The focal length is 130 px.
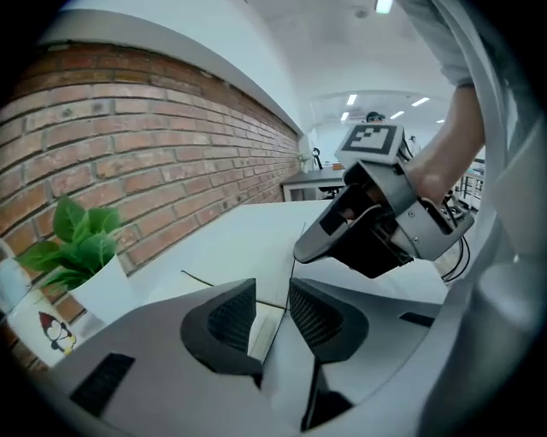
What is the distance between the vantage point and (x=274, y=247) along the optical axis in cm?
26.9

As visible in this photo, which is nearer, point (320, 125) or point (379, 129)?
point (379, 129)

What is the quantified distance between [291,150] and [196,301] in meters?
2.06

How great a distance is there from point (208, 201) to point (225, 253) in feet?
0.98

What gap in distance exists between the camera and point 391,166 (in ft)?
0.27

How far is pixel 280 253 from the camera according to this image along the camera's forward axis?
244mm

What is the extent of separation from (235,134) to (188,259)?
674 millimetres

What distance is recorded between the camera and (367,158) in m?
0.10

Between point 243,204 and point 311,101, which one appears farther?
point 311,101

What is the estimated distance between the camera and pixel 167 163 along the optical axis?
1.059 feet

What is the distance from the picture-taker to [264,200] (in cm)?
95.0

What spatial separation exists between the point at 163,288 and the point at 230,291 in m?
0.23

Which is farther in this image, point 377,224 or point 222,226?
point 222,226

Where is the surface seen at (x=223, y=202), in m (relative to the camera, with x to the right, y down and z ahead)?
(-0.234, -0.062, 0.565)

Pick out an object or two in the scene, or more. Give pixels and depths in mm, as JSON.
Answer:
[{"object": "notebook", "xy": [256, 255], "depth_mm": 251}]

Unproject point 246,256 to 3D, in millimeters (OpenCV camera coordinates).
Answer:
(-57, 83, 253)

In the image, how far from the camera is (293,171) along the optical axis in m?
1.82

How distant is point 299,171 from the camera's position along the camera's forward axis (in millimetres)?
2128
